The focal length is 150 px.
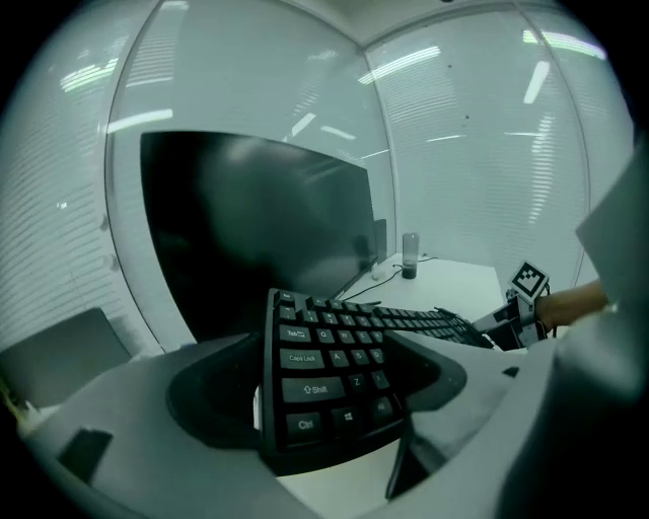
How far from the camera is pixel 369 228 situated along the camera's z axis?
54.7 cm

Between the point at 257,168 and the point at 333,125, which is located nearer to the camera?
the point at 257,168

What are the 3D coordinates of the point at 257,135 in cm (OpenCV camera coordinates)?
(-19.8, -36.5, 35.5)

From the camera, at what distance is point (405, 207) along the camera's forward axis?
91.5 cm

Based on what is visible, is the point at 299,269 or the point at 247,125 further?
the point at 247,125

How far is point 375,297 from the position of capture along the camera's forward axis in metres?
0.548

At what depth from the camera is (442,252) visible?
81.1cm

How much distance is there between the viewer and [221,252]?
0.175 meters

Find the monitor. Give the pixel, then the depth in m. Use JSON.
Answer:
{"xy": [255, 234], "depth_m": 0.212}

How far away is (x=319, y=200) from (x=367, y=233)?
0.875 ft

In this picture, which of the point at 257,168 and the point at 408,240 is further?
the point at 408,240

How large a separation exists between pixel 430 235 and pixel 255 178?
997 millimetres

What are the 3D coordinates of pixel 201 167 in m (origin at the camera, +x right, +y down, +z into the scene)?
(-0.152, -0.113, 0.142)

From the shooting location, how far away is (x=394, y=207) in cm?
94.1

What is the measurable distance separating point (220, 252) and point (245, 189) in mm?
97

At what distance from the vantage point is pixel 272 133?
0.383 metres

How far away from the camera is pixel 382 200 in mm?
839

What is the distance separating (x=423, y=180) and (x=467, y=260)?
54.0 centimetres
